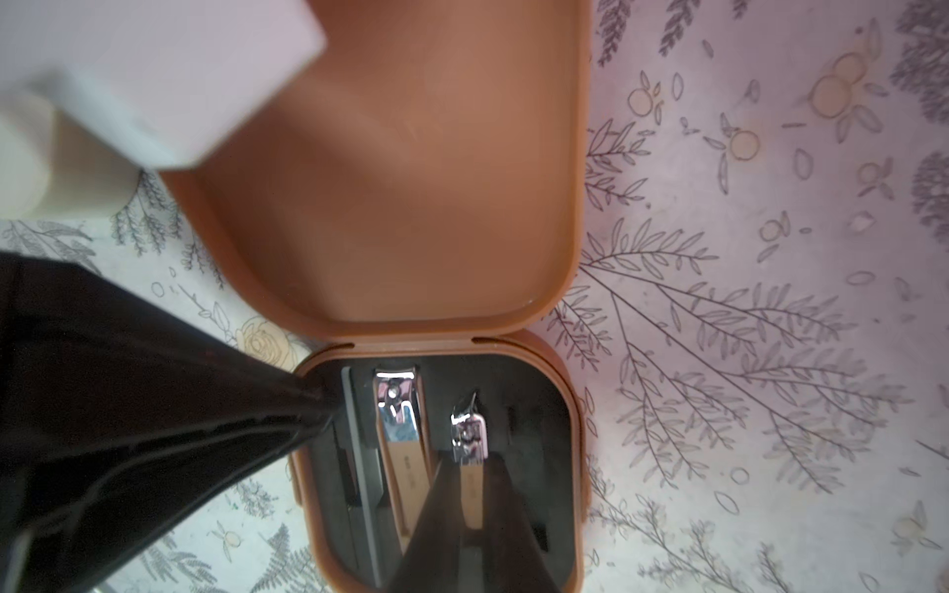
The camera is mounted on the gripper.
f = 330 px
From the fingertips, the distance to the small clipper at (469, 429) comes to 2.4 cm.
